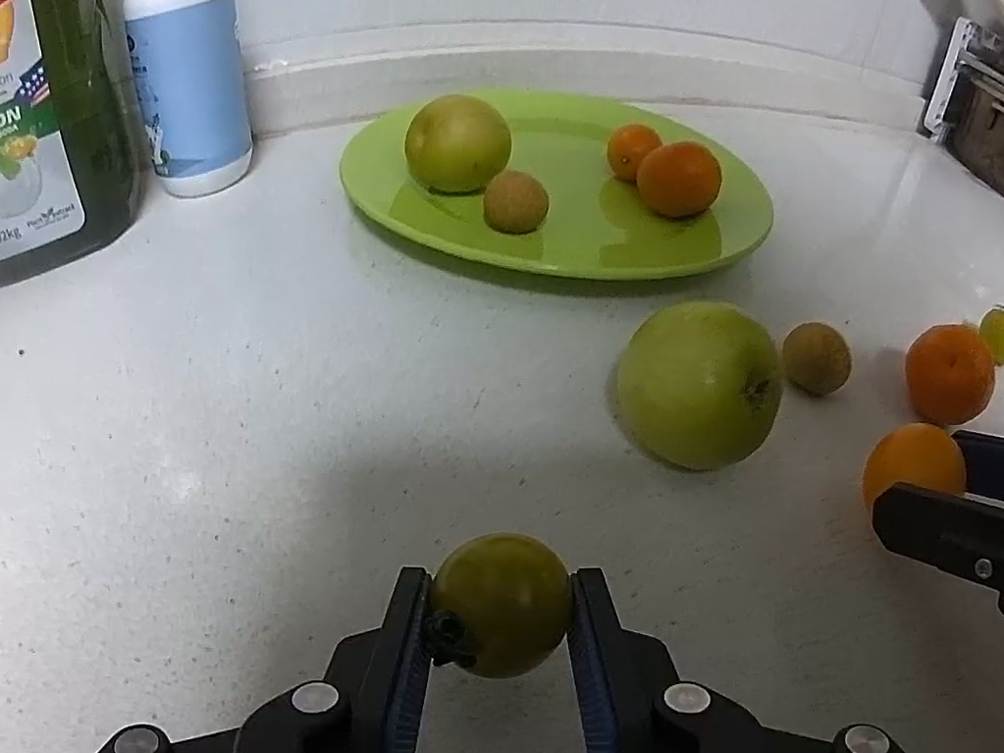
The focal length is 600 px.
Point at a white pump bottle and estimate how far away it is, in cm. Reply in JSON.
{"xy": [186, 60], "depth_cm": 22.8}
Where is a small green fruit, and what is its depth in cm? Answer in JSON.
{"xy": [503, 611], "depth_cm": 10.4}
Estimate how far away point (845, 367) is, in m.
0.198
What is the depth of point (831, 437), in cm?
19.6
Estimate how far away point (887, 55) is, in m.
0.460
